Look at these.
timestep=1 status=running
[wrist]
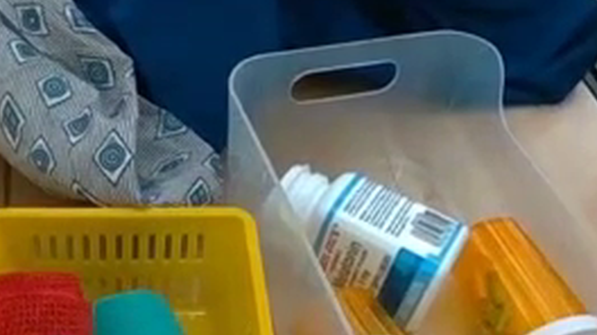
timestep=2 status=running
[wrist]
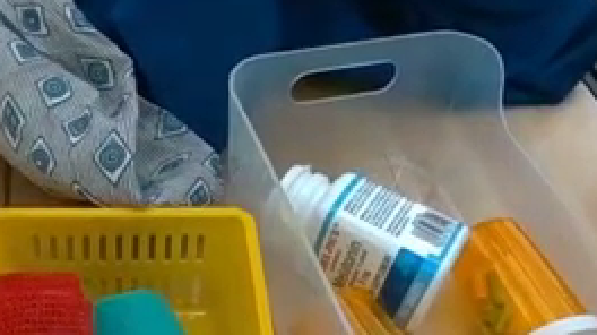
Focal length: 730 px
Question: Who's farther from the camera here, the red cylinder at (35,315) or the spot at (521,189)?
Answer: the spot at (521,189)

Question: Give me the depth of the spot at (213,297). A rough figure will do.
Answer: ~328 millimetres

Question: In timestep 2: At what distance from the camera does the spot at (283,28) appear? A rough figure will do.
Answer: ~419 millimetres

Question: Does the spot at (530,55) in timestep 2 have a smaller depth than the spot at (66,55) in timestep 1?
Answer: no

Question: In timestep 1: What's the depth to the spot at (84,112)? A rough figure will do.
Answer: ~315 millimetres

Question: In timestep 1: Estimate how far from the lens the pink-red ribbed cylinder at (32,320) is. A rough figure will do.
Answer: ~247 millimetres

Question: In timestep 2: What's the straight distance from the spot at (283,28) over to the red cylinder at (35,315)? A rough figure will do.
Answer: ~230 millimetres

